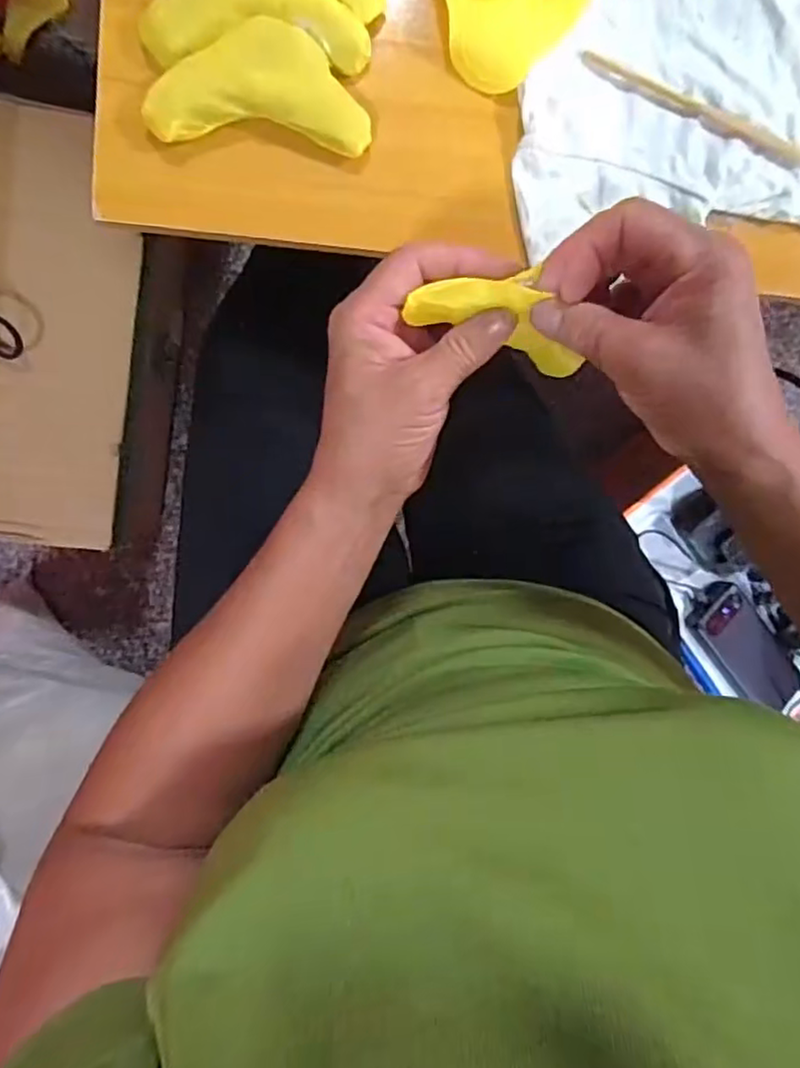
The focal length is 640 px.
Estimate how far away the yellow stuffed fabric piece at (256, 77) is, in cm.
33.1
